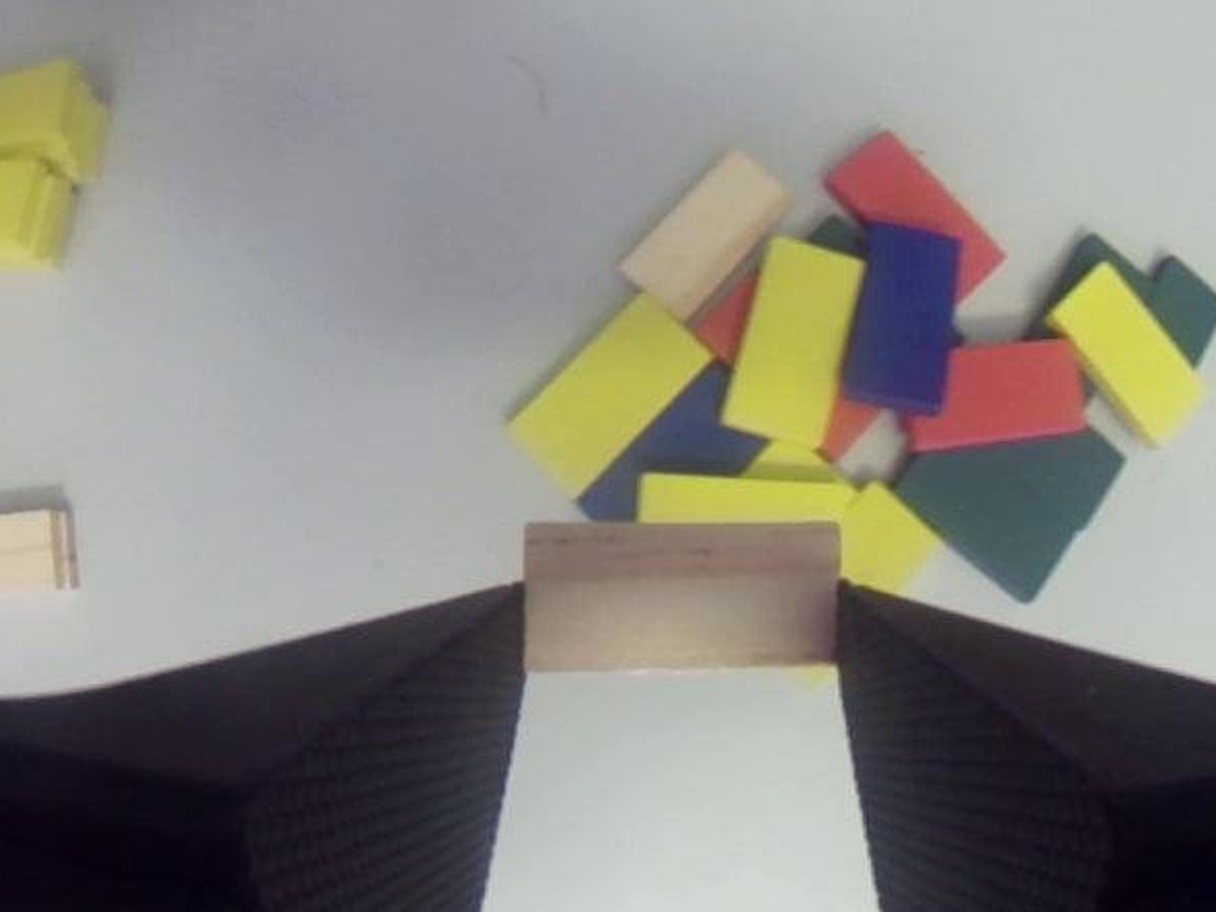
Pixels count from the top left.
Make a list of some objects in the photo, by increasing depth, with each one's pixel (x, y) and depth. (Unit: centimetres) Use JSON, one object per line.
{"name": "yellow block", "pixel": [664, 498], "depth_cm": 18.8}
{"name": "dark blue block", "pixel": [900, 339], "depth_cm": 19.4}
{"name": "yellow block", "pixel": [884, 543], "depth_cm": 19.5}
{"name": "yellow block", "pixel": [783, 385], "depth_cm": 19.5}
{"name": "dark blue block", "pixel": [689, 434], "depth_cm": 19.7}
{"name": "yellow block", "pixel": [606, 395], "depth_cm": 19.7}
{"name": "dark green block", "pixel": [986, 512], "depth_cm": 19.8}
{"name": "red block", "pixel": [1023, 389], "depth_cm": 19.9}
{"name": "red block", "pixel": [719, 329], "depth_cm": 20.2}
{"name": "yellow block", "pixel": [1136, 366], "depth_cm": 20.2}

